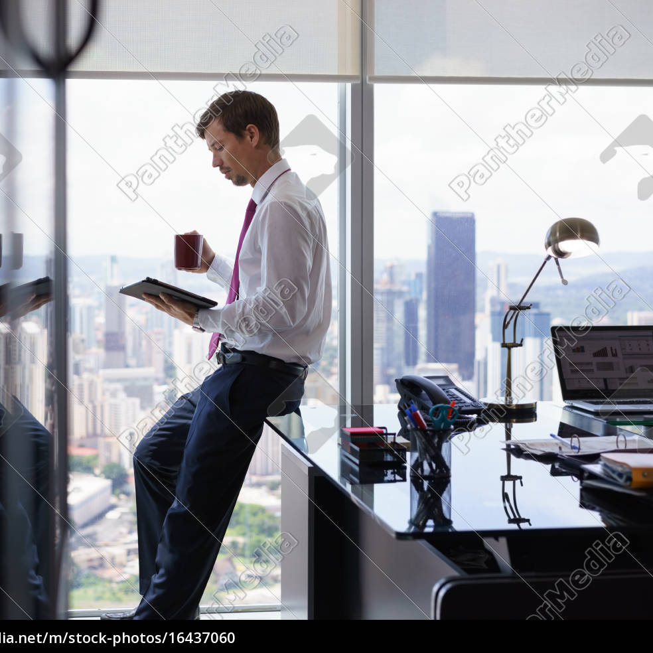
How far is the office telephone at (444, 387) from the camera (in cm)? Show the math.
Opposite edges: (396, 378), (484, 409)
Actual span parallel to the image plane: about 22.3 cm
Apparent span = sqrt((484 - 396)^2 + (409 - 378)^2) = 93 px
Focal length: about 670 px
Depth = focal length * actual span / apparent span = 670 * 22.3 / 93 = 160.7 cm
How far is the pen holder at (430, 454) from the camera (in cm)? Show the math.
Opposite edges: (430, 428), (430, 481)
Actual span parallel to the image plane: about 11.0 cm
Apparent span = 481 - 428 = 53 px
Depth = focal length * actual span / apparent span = 670 * 11.0 / 53 = 139.1 cm
